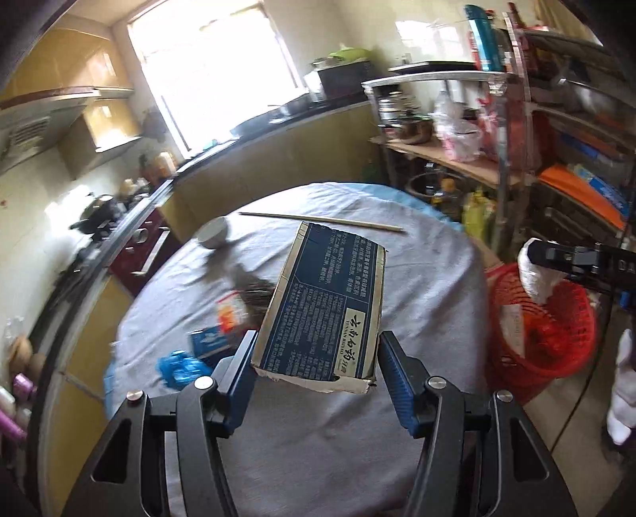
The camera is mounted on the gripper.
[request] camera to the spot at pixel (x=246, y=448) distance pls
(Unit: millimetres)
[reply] 241 millimetres
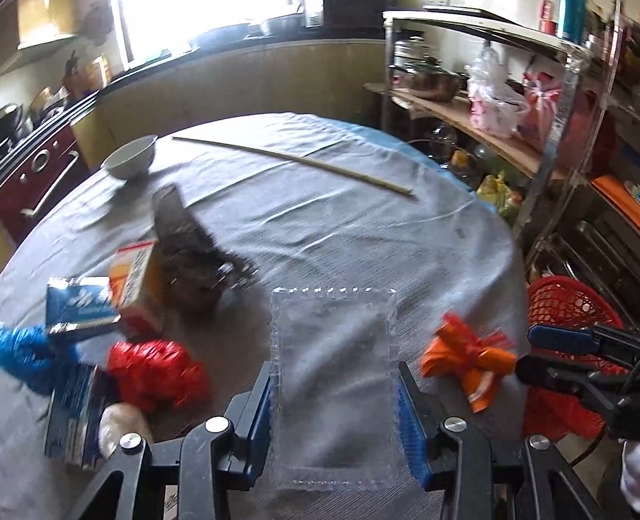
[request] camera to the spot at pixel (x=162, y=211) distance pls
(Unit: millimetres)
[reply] 227 millimetres
